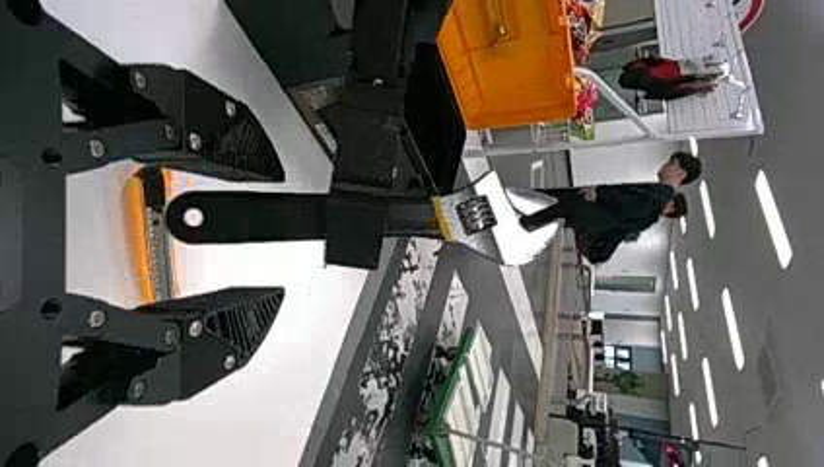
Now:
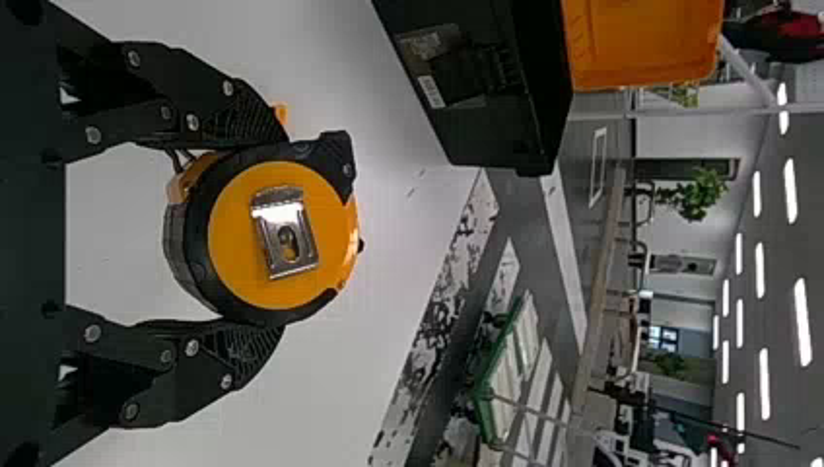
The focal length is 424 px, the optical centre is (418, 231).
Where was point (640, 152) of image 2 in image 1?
[576, 181]
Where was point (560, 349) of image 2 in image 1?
[518, 377]
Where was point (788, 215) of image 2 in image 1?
[708, 231]
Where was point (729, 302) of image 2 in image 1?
[672, 316]
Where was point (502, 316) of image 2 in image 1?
[454, 348]
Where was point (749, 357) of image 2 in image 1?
[693, 366]
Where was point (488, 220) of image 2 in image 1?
[432, 255]
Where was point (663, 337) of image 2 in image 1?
[617, 356]
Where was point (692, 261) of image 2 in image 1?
[635, 280]
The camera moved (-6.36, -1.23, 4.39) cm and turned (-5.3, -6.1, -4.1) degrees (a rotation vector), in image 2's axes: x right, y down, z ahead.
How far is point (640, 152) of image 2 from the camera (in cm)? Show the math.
In image 1: (576, 181)
Lens distortion: small
With the camera's turn undone = (576, 181) rotated by (5.3, 6.1, 4.1) degrees = (637, 151)
Parallax in x = 637 - 640 = -3 px, too small to triangulate
Depth by eye ≈ 970.0 cm
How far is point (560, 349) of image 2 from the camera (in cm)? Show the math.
In image 1: (518, 377)
Lens distortion: small
With the camera's turn undone = (518, 377) rotated by (5.3, 6.1, 4.1) degrees = (554, 346)
Parallax in x = 554 - 560 = -6 px, too small to triangulate
Depth by eye ≈ 509.2 cm
